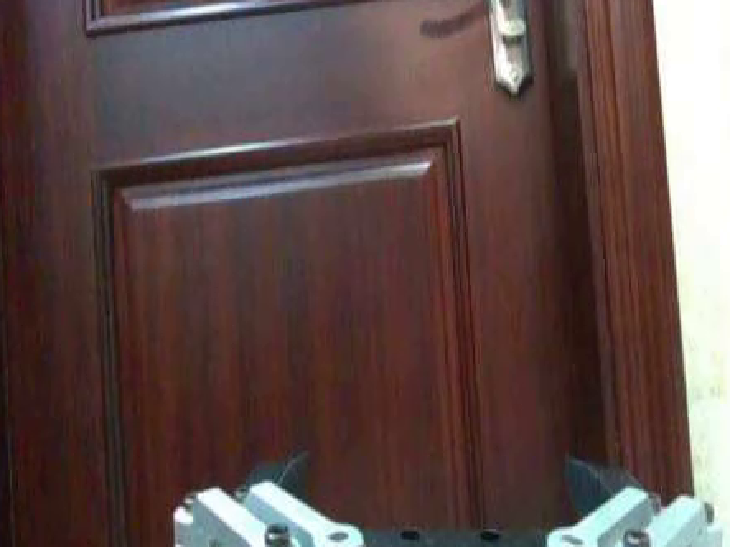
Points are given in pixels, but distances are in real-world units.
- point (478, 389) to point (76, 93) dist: 22.2 in.
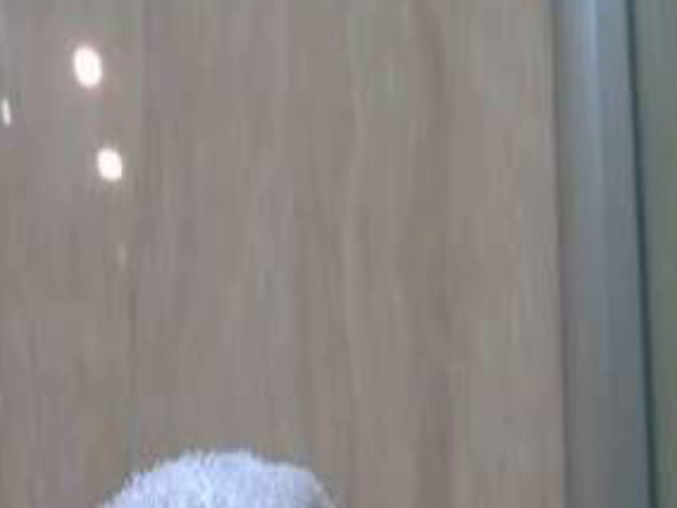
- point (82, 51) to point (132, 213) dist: 3.3 in.
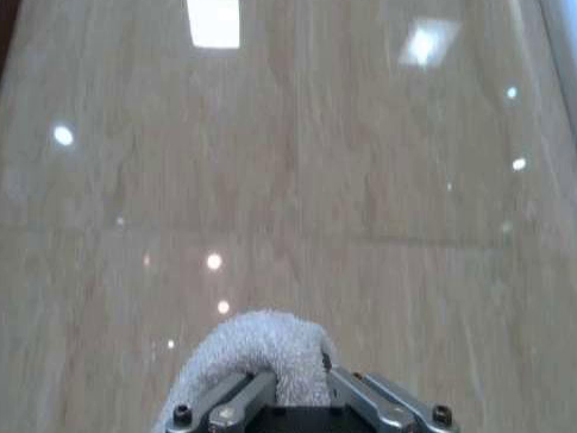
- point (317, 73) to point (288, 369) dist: 10.3 in.
